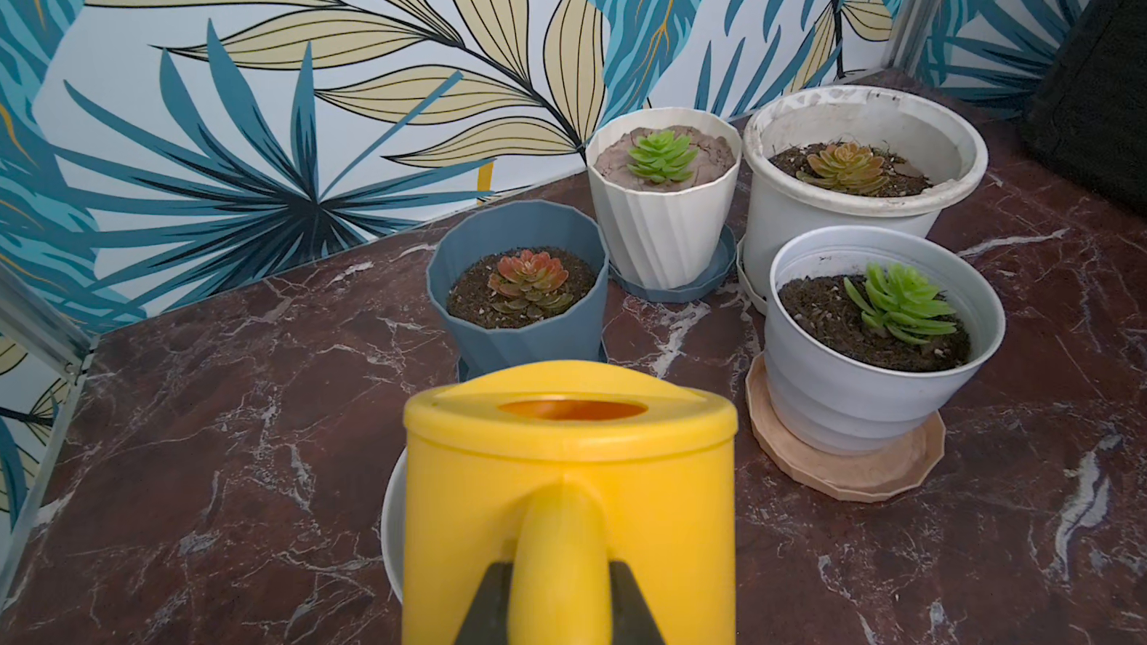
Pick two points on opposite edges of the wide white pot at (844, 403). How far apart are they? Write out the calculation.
Physical size ≈ 14.4 cm
Opposite edges: (875, 450), (893, 230)
Size in the image = √((893 - 875)² + (450 - 230)²) = 221 px
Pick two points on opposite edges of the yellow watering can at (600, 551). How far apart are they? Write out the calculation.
Physical size ≈ 8.0 cm
Opposite edges: (405, 550), (733, 553)
Size in the image = √((733 - 405)² + (553 - 550)²) = 328 px
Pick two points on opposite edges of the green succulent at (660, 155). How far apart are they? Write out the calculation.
Physical size ≈ 5.3 cm
Opposite edges: (632, 148), (689, 164)
Size in the image = √((689 - 632)² + (164 - 148)²) = 59 px
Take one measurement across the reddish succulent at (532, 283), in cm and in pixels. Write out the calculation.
Physical size ≈ 5.6 cm
Opposite edges: (494, 291), (567, 277)
Size in the image = √((567 - 494)² + (291 - 277)²) = 74 px
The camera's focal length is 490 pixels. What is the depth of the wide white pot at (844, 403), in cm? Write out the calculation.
Distance = focal length · physical size / size in the image = 490 · 14.4 / 221 = 31.9 cm
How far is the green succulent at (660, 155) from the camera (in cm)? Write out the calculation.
Distance = focal length · physical size / size in the image = 490 · 5.3 / 59 = 44.0 cm
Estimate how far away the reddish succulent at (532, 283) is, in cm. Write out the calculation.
Distance = focal length · physical size / size in the image = 490 · 5.6 / 74 = 37.1 cm
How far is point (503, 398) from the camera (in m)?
0.146
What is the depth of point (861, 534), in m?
0.332
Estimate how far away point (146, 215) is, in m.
0.522
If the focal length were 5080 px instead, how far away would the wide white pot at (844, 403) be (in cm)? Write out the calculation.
Distance = focal length · physical size / size in the image = 5080 · 14.4 / 221 = 331.0 cm
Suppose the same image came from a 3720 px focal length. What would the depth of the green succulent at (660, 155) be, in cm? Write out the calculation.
Distance = focal length · physical size / size in the image = 3720 · 5.3 / 59 = 334.2 cm
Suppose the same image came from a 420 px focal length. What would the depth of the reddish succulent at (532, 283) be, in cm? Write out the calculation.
Distance = focal length · physical size / size in the image = 420 · 5.6 / 74 = 31.8 cm
